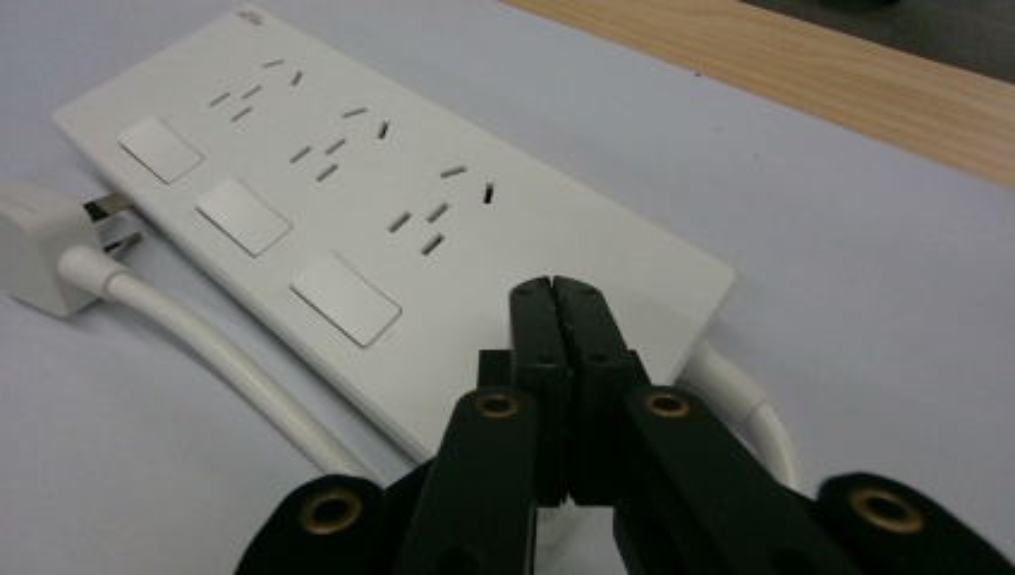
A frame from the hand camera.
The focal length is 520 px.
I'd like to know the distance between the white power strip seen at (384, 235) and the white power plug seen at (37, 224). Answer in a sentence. I'd say 0.092 m.
